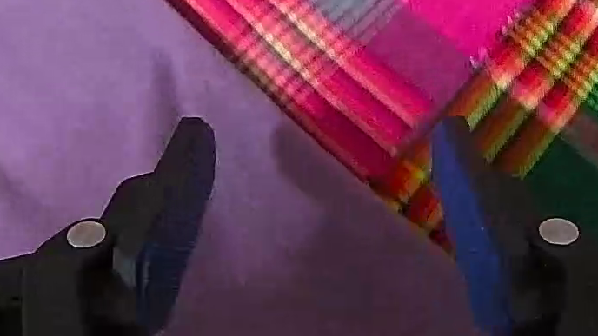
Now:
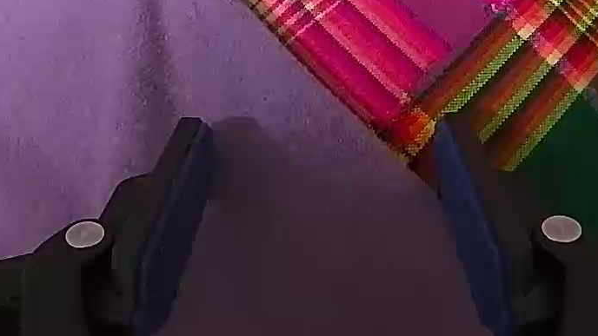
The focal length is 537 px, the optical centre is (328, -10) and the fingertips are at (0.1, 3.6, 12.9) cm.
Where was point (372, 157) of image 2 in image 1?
[366, 206]
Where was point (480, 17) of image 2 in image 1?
[461, 72]
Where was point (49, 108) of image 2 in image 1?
[84, 178]
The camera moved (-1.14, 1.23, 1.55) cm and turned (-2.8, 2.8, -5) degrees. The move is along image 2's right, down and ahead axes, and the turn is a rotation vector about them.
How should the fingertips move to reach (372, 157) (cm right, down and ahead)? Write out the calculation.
Same point in image 1: (366, 206)
Lens distortion: large, but it mostly cancels out here
Without the rotation = (366, 206) rotated by (2.8, -2.8, 5) degrees = (322, 177)
Parallax in x = 322 - 372 = -50 px
Pixels from centre = 322 - 328 = -6 px
Depth = (focal length · move right - pixels from centre · move ahead) / parallax = (537 · (-1.14) - (-6) · 1.55) / (-50) = (-612.18 - (-9.3)) / (-50) = -602.88 / (-50) = 12.1 cm
Right of the camera = (x - centre x) · depth / focal length = (372 - 328) · 12.1 / 537 = 1.0 cm
Down from the camera = (y - centre y) · depth / focal length = (157 - (-10)) · 12.1 / 537 = 3.8 cm
From the fingertips = (right, down, depth) - fingertips = (1.0, 3.8, 12.1) - (0.1, 3.6, 12.9) = (0.9, 0.2, -0.8) cm
Between the fingers? yes
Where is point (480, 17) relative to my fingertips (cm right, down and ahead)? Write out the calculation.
Same point in image 1: (461, 72)
Lens distortion: small
Without the rotation = (461, 72) rotated by (2.8, -2.8, 5) degrees = (426, 55)
Parallax in x = 426 - 480 = -54 px
Pixels from centre = 426 - 328 = 98 px
Depth = (focal length · move right - pixels from centre · move ahead) / parallax = (537 · (-1.14) - 98 · 1.55) / (-54) = (-612.18 - 151.9) / (-54) = -764.08 / (-54) = 14.1 cm
Right of the camera = (x - centre x) · depth / focal length = (480 - 328) · 14.1 / 537 = 4.0 cm
Down from the camera = (y - centre y) · depth / focal length = (17 - (-10)) · 14.1 / 537 = 0.7 cm
From the fingertips = (right, down, depth) - fingertips = (4.0, 0.7, 14.1) - (0.1, 3.6, 12.9) = (3.9, -2.9, 1.2) cm
Between the fingers? no
